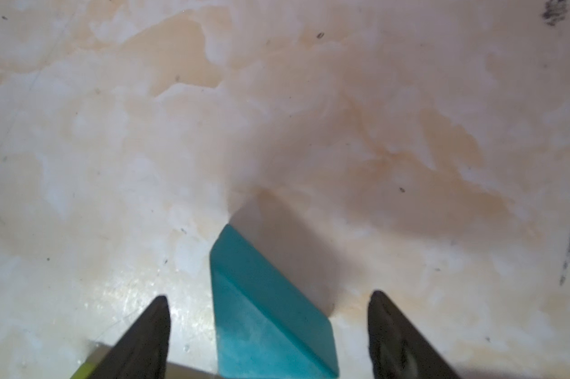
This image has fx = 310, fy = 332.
1. To aim at the teal triangular block at (274, 334), where should the TCP go, across and up or down in millimetres? A rough figure will do. Return JSON. Positive means right and up.
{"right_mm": 4, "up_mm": -9}
2. distance camera the teal triangular block at (274, 334)
(Unit: millimetres) A rough figure will do. Return JSON.
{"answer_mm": 101}
